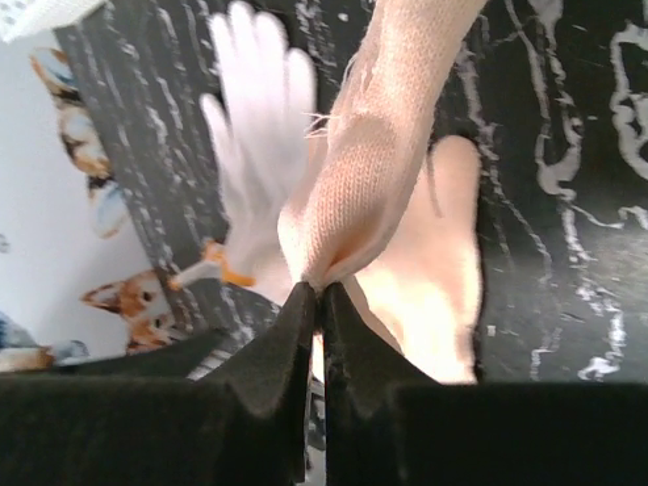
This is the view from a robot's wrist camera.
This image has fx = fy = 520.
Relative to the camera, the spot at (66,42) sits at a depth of 681 mm.
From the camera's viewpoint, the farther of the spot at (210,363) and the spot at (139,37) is the spot at (139,37).
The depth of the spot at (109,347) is 812 mm.
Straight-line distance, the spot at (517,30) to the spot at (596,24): 33 mm.
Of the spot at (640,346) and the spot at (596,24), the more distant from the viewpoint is the spot at (640,346).
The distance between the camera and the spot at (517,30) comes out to 219 mm.
